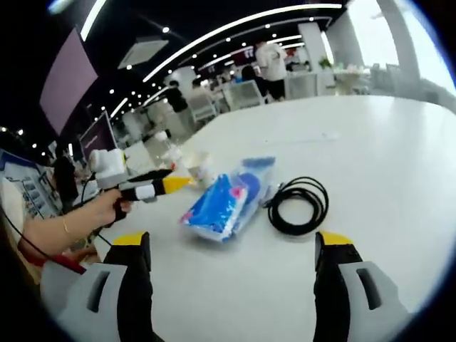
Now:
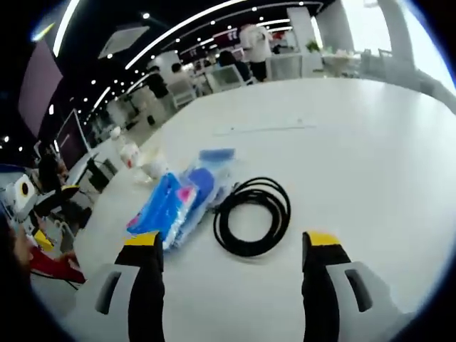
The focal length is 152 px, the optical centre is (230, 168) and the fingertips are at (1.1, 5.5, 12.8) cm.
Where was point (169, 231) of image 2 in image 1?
[227, 222]
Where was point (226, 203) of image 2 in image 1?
[276, 198]
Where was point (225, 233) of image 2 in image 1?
[278, 221]
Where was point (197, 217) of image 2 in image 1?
[250, 210]
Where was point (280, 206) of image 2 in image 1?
[318, 199]
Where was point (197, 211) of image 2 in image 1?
[249, 205]
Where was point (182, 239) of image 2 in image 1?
[239, 228]
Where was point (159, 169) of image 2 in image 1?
[206, 172]
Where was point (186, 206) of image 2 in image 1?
[240, 202]
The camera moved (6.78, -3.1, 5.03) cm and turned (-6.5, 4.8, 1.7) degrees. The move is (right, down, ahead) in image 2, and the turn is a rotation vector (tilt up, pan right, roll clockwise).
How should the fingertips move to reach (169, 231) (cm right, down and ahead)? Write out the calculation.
Same point in image 1: (227, 222)
Lens distortion: too large to triangulate
Depth ~ 20.0 cm
Right of the camera ~ -9.2 cm
Down from the camera ~ 9.5 cm
Offset = (right, down, depth) - fingertips = (-9.2, 9.5, 20.0) - (1.1, 5.5, 12.8) = (-10.3, 4.0, 7.2) cm
Is that point where the fingertips would close? no
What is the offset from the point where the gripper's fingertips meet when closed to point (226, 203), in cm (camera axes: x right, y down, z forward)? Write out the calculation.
Same point in image 1: (276, 198)
Lens distortion: too large to triangulate
Depth ~ 22.1 cm
Right of the camera ~ -0.6 cm
Down from the camera ~ 5.3 cm
Offset = (right, down, depth) - fingertips = (-0.6, 5.3, 22.1) - (1.1, 5.5, 12.8) = (-1.7, -0.2, 9.3) cm
Is that point where the fingertips would close? no
